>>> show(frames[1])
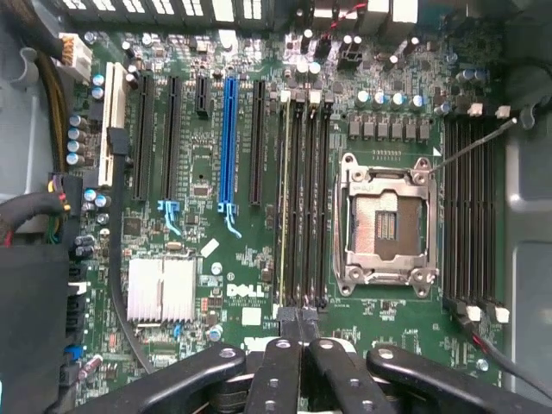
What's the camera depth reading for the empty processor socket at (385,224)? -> ~247 mm
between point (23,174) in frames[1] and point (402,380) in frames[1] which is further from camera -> point (23,174) in frames[1]
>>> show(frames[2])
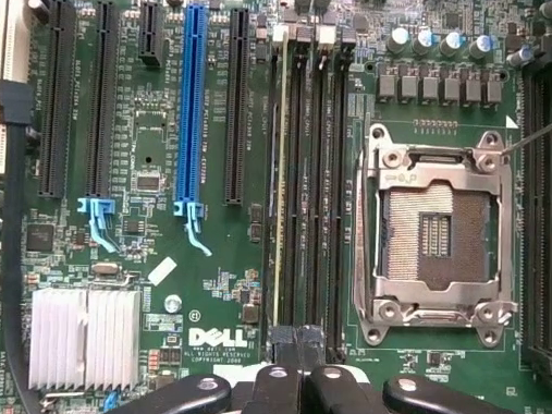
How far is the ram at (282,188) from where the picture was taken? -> ~198 mm
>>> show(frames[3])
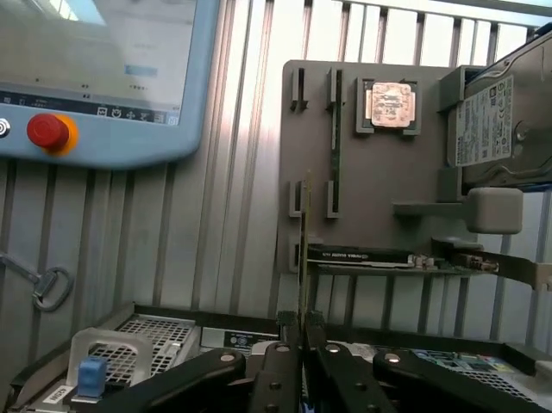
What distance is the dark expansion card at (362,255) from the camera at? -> ~273 mm
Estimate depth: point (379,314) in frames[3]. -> ~355 mm
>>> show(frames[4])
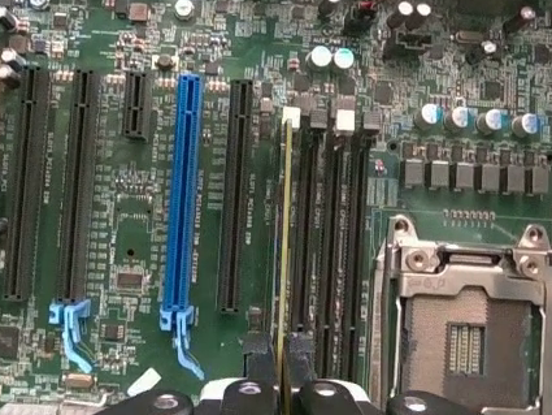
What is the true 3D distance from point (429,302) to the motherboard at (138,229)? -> ~119 mm
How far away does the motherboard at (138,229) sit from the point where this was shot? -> ~201 mm
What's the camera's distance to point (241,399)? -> ~108 mm
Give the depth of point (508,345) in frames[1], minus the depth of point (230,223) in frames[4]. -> 49 mm
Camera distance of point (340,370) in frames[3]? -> ~92 mm
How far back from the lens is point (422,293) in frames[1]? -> ~247 mm
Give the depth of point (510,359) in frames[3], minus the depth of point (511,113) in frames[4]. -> 110 mm
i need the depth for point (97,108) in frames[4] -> ~197 mm
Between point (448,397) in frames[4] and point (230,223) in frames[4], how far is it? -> ~111 mm
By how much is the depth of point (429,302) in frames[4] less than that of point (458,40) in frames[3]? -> 149 mm
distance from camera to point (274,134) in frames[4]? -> ~207 mm
